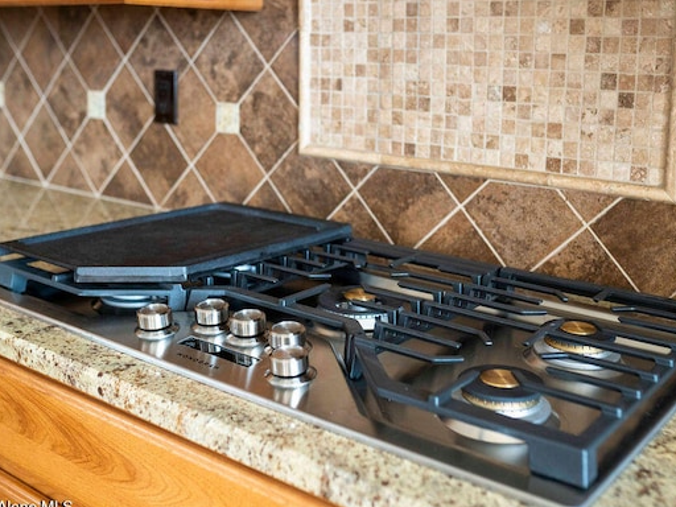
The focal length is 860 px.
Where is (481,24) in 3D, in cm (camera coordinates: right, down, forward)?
(22, -35, 130)

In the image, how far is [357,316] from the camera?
1.07 metres

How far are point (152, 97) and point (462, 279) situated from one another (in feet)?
2.86

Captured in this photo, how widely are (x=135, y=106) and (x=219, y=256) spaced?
0.78 metres

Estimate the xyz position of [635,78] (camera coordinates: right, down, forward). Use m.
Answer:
(0.41, -0.24, 1.17)

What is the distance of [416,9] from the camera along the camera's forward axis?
1367mm

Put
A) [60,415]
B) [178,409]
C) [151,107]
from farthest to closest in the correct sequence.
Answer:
[151,107]
[60,415]
[178,409]

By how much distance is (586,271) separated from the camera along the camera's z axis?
1.27 meters

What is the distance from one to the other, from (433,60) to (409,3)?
0.10 meters

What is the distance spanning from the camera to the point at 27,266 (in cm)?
125

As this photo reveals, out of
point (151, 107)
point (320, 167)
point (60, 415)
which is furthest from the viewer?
point (151, 107)

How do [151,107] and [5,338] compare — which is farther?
[151,107]

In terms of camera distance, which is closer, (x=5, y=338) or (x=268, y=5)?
(x=5, y=338)

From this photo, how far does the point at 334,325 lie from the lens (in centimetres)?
101

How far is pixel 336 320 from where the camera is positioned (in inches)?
39.7

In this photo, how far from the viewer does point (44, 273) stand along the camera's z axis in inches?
47.5

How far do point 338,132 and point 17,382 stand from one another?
0.69 meters

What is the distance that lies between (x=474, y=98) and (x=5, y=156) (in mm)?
1376

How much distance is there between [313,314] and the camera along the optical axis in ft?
3.41

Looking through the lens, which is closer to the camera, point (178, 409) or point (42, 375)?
point (178, 409)

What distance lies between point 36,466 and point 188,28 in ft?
3.14

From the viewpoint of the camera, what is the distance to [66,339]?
3.51ft

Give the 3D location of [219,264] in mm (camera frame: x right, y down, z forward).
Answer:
(-167, 16, 1218)
